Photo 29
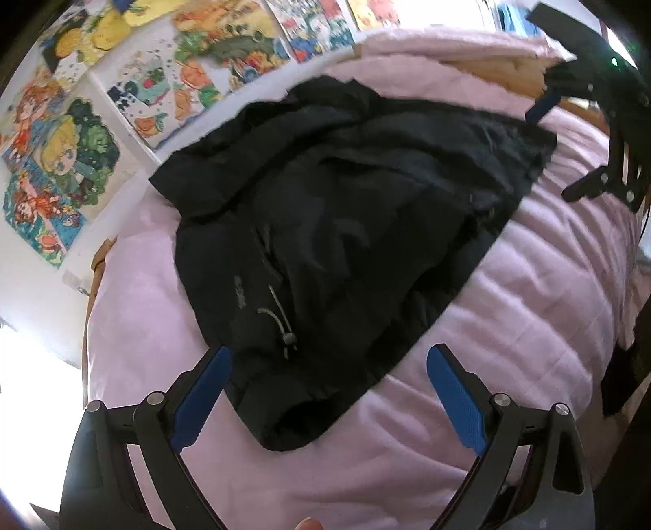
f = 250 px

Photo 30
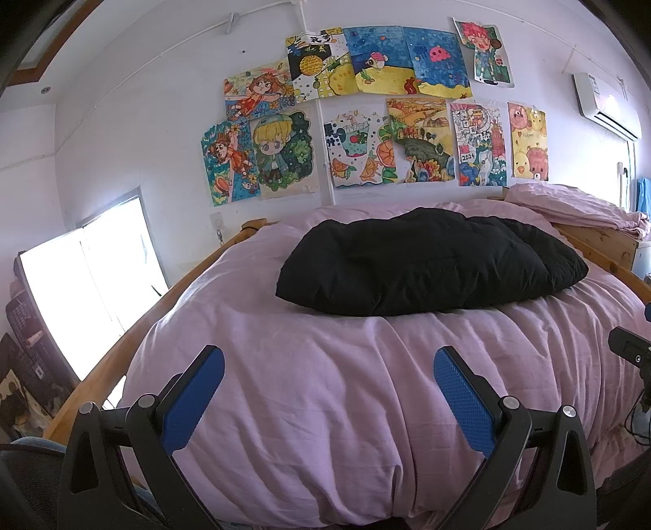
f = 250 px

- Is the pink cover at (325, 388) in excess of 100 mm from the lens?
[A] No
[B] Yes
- B
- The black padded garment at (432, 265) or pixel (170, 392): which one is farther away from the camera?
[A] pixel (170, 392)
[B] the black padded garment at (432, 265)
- B
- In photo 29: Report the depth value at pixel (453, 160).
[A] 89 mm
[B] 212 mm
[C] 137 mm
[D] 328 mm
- B
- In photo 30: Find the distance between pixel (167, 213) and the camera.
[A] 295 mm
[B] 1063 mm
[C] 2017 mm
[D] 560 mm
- B
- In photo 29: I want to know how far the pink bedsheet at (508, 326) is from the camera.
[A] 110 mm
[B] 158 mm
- B
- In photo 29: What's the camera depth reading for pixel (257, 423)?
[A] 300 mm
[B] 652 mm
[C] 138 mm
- C
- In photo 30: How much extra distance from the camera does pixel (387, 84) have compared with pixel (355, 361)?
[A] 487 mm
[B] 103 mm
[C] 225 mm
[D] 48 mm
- A
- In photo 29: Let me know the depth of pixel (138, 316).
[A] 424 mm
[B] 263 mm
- B
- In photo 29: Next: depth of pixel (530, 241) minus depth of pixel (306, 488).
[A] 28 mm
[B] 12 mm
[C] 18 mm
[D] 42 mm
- D
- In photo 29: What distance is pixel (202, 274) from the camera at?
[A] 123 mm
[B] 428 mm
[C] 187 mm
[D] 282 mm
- D
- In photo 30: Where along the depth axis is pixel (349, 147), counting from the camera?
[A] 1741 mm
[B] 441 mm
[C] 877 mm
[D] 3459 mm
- C
